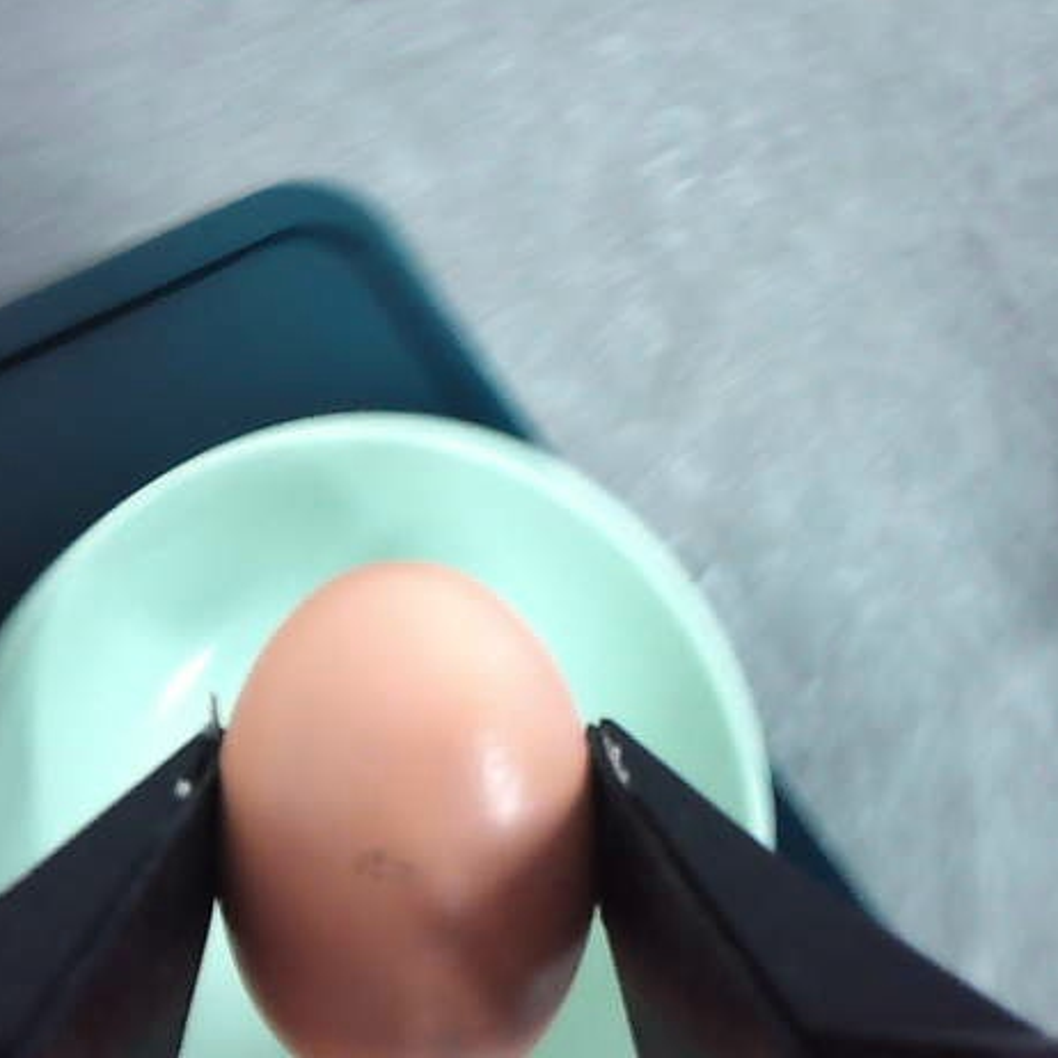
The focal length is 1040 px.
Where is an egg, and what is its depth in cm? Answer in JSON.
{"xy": [411, 891], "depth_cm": 9.5}
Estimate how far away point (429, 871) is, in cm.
9.6
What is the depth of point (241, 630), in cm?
21.8
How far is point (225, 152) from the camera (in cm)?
27.8
